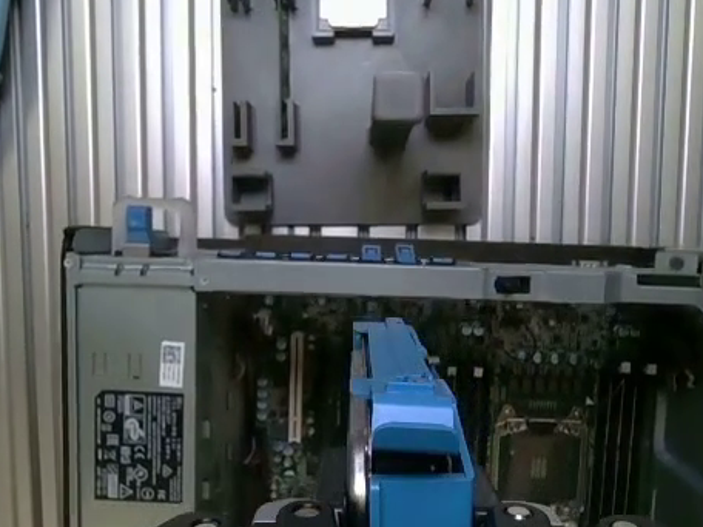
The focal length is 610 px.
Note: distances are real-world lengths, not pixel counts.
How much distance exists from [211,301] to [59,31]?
28.4 centimetres

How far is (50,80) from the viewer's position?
492mm

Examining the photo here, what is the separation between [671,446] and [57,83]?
0.561m

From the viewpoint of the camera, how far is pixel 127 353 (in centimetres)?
33.5

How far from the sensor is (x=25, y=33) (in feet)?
1.615

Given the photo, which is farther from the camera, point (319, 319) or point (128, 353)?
point (319, 319)

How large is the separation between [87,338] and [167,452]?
0.255 ft

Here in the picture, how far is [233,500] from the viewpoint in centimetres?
44.2

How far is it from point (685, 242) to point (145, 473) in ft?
1.430

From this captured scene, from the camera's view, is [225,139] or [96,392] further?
[225,139]

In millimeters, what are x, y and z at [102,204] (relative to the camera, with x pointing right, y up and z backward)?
(-201, 48, -495)

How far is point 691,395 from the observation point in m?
0.434

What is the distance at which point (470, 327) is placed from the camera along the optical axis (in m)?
0.475

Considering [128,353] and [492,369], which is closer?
[128,353]

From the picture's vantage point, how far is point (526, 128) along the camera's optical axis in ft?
1.603

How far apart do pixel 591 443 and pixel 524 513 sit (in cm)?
41.0

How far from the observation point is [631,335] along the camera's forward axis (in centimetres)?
47.5

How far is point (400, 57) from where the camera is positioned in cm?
48.4

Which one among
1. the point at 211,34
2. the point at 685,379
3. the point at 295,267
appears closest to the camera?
the point at 295,267

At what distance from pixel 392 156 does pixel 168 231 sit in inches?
7.94

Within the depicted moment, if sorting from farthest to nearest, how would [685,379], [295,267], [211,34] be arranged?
[211,34], [685,379], [295,267]

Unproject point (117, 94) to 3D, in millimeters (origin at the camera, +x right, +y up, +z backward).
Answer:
(-187, 135, -495)

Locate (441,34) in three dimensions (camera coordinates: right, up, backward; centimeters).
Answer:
(7.0, 17.7, -48.2)
